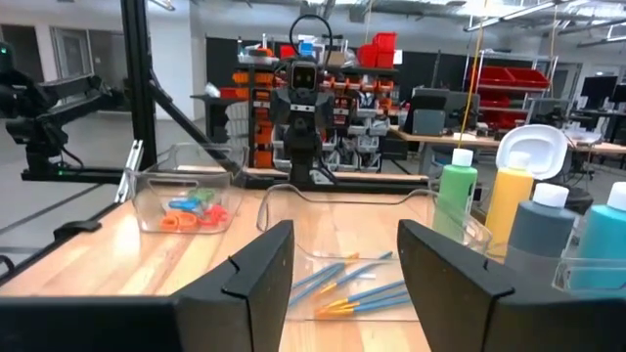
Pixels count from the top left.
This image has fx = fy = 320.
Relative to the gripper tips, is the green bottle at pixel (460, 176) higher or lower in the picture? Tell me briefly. The green bottle at pixel (460, 176) is higher in the picture.
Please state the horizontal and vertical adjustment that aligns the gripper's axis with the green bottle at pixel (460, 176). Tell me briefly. Go 20.3 cm right and 10.6 cm down.
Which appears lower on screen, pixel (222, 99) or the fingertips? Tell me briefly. In the camera image, the fingertips appear lower than pixel (222, 99).
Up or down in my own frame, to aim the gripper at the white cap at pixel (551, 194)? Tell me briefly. The gripper should go down.
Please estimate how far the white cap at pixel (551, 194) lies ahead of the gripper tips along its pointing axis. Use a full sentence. Measured along the approach axis, the fingertips are short of the white cap at pixel (551, 194) by 19.5 cm.
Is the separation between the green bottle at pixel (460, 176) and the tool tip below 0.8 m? yep
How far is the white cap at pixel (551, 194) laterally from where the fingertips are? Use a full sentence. The side offset from the fingertips to the white cap at pixel (551, 194) works out to 22.9 cm right.
